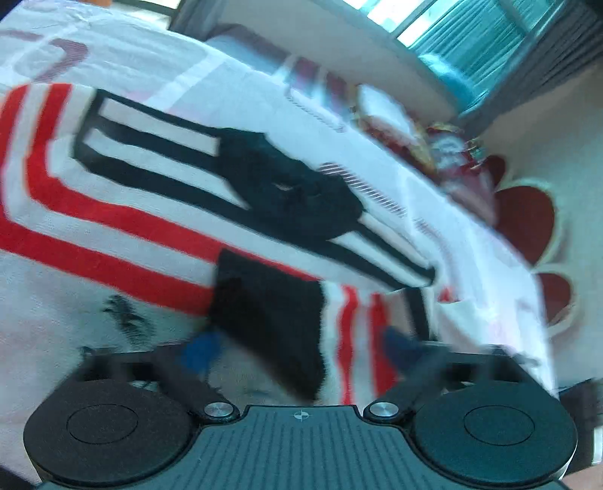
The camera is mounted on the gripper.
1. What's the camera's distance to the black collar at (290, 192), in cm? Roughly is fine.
About 23 centimetres
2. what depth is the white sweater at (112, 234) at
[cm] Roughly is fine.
About 13 centimetres
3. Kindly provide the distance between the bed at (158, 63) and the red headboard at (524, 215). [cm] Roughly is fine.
About 193 centimetres
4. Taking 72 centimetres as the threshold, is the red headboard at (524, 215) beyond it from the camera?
Yes
